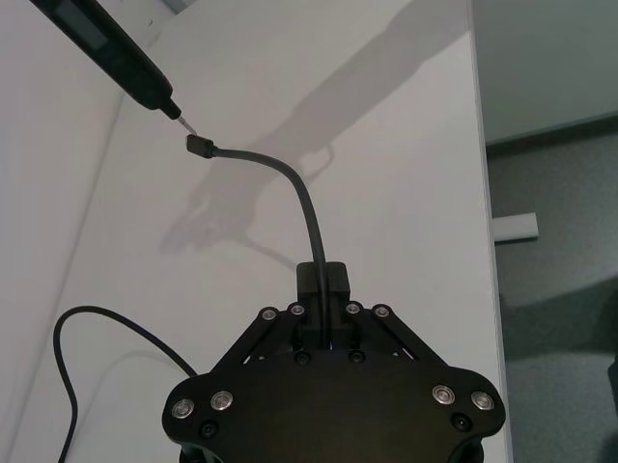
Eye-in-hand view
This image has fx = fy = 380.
Are the camera and the floor seen at [550, 145] separated by more than 40 cm?
Yes.
Roughly how far is the surface at [541, 443] from the floor seen at [550, 145] in the actual scene in centimetres?
71.4
Is the surface at [533, 250] set back farther from the camera than the surface at [179, 224]?
Yes.
I want to know how far the surface at [344, 83] is from the surface at [444, 207]. Answer in centimetres.
18.3
How much further away from here is the surface at [214, 46] than the surface at [344, 83] in centimetres?
20.5
Along the viewing direction, how far away is the surface at [444, 207] in centimetres?
26.7
